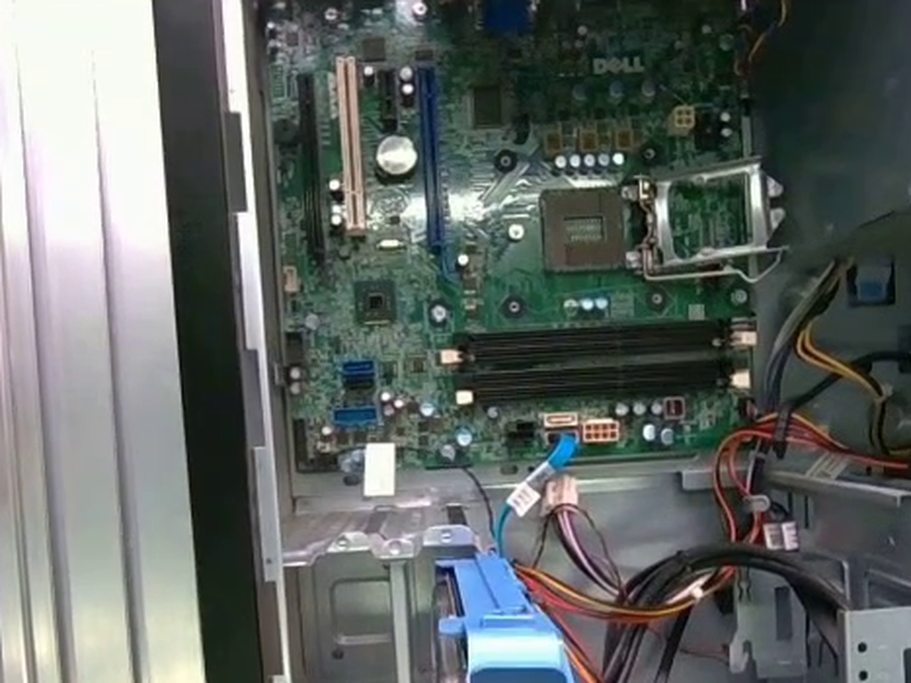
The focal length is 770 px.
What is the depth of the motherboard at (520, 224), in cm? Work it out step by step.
Real span ≈ 22.8 cm
Endpoints: (512, 26), (531, 461)
Span in pixels = √((531 - 512)² + (461 - 26)²) = 435 px
Distance = focal length × real span / span in pixels = 770 × 22.8 / 435 = 40.4 cm
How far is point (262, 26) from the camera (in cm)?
39.7
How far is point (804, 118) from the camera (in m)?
0.357
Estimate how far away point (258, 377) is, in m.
0.255
